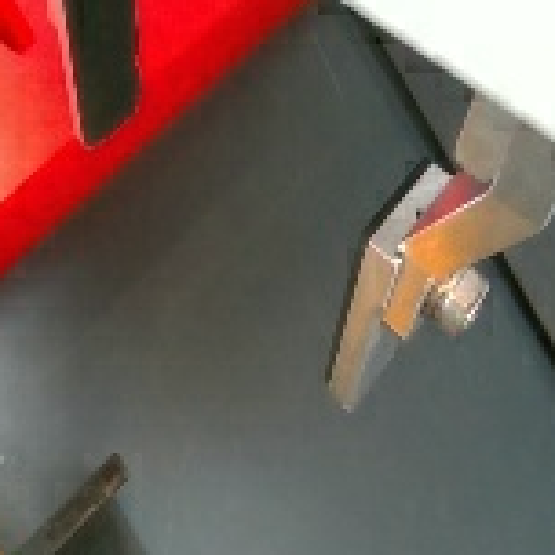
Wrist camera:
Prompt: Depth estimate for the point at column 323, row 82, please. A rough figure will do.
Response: about 30 cm

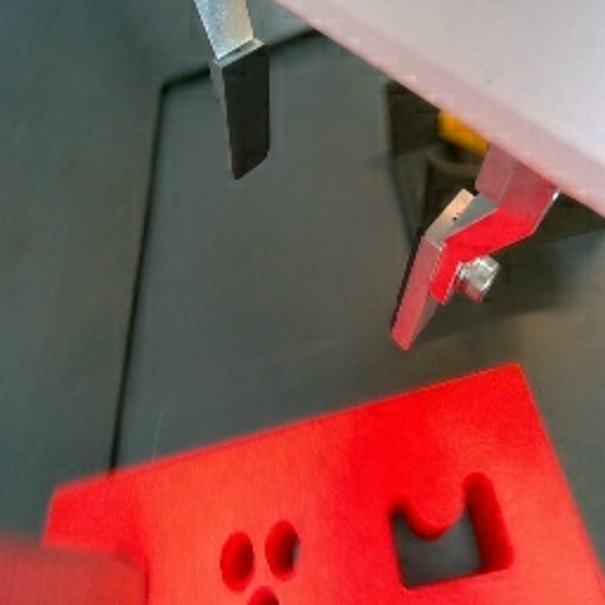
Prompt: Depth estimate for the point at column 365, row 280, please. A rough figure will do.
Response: about 25 cm

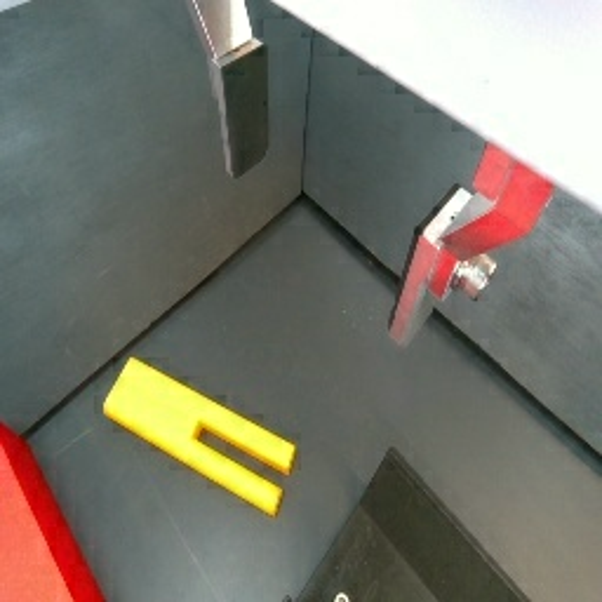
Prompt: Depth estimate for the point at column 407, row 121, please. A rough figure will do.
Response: about 35 cm

